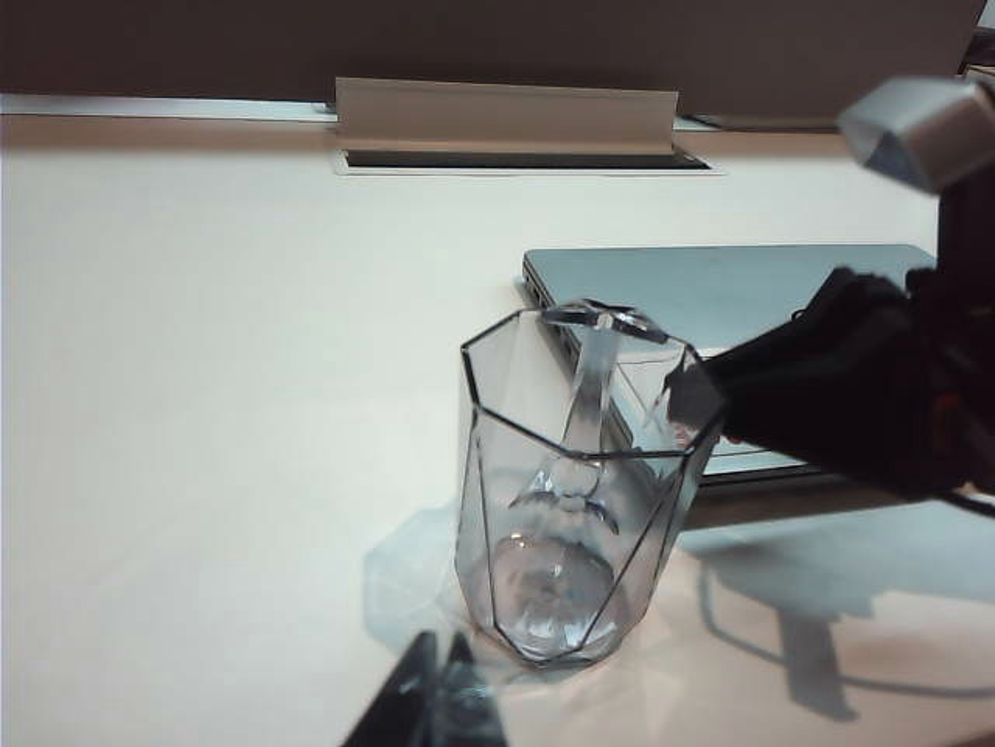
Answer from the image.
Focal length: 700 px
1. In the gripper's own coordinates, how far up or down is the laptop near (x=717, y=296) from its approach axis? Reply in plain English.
Shift 9.5cm down.
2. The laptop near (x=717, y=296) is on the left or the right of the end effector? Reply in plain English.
Hmm, right.
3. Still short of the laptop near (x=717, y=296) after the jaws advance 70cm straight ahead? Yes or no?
no
